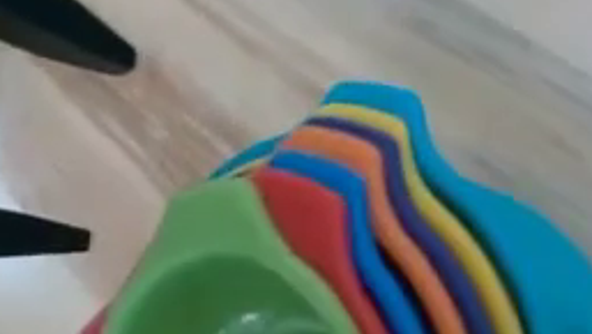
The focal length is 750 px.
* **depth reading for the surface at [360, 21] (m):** 0.18
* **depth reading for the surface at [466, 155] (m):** 0.16
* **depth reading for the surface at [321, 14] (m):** 0.19
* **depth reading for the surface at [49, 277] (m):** 0.25
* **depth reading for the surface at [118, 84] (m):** 0.24
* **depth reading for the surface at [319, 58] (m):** 0.19
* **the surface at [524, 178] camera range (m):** 0.15
